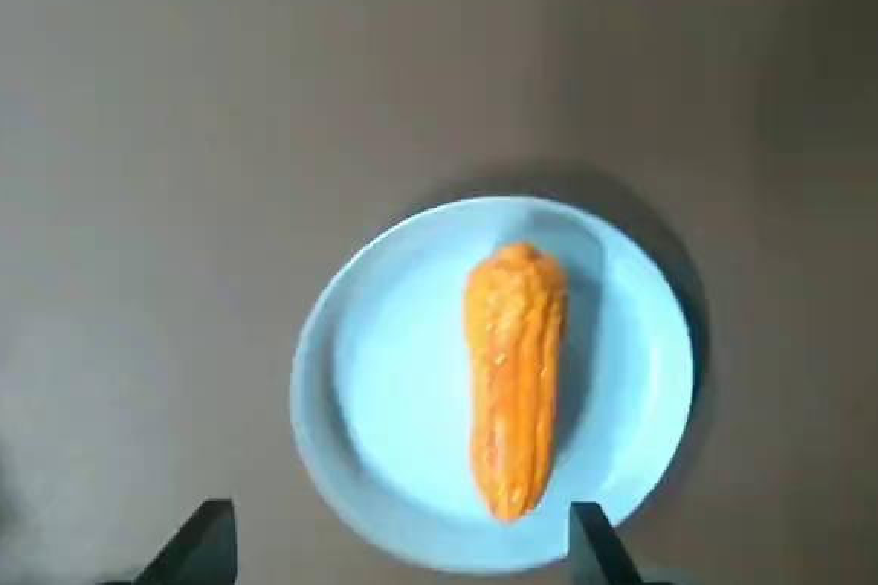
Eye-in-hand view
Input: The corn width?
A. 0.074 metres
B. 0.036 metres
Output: B.
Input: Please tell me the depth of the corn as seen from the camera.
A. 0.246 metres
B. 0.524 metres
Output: A.
